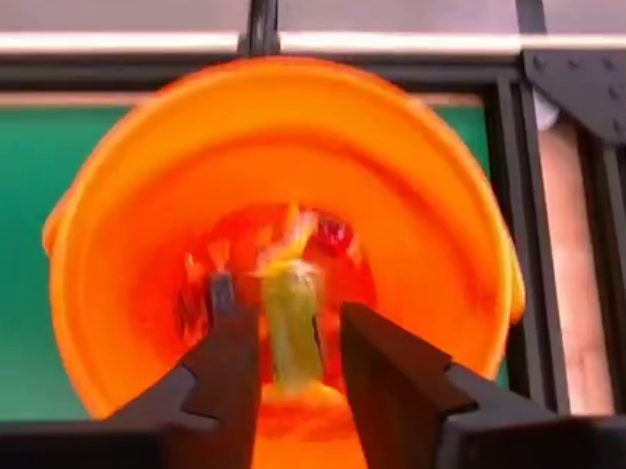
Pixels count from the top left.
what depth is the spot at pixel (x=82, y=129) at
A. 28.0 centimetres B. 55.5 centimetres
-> A
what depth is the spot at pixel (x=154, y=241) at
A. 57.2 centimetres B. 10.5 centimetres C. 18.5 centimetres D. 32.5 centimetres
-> C
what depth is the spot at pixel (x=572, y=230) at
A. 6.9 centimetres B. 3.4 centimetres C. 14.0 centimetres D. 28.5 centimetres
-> D
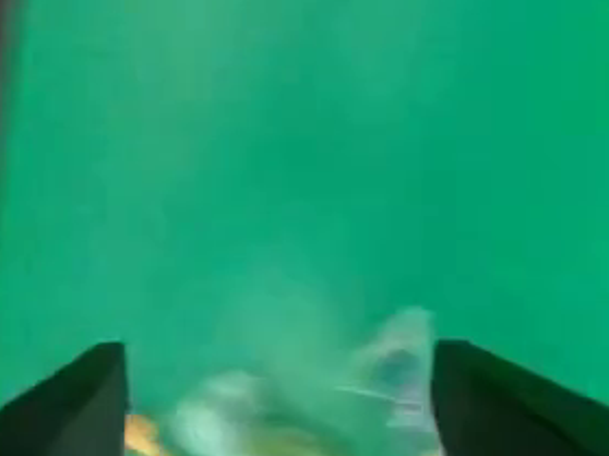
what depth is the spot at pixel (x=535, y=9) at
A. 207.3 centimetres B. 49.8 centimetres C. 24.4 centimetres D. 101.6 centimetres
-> C
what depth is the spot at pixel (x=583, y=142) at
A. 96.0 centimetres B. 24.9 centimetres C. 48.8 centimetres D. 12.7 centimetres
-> B
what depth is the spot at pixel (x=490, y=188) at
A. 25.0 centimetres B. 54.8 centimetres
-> A
